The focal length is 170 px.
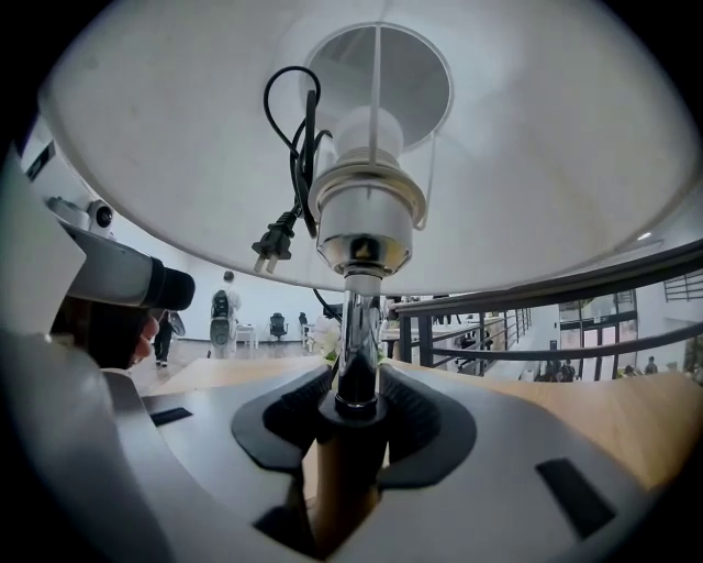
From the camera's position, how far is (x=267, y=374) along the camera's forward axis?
19.71 inches

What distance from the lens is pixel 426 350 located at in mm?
780

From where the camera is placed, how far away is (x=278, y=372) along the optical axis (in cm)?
53.6

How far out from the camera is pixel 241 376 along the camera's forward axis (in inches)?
17.46

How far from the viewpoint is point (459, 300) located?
62.9 centimetres

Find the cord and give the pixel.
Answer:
(296,132)

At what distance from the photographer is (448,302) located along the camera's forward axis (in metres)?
0.670

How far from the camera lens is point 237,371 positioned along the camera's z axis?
48.6cm
